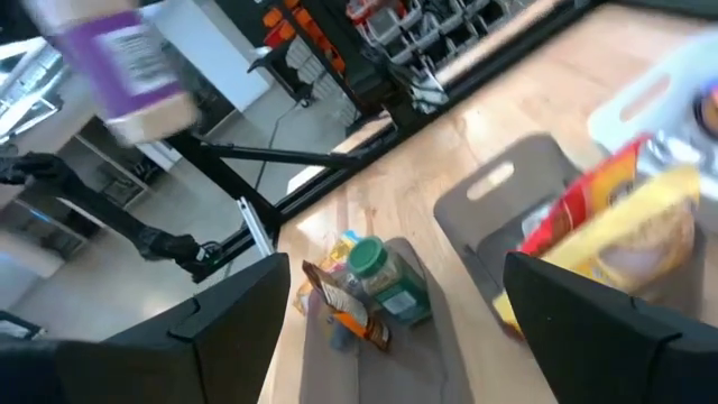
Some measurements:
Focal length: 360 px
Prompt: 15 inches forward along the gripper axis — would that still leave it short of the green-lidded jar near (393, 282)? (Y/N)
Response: N.

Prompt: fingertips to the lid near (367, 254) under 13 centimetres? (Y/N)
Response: N.

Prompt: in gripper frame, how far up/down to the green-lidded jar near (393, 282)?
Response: 5.6 inches down.

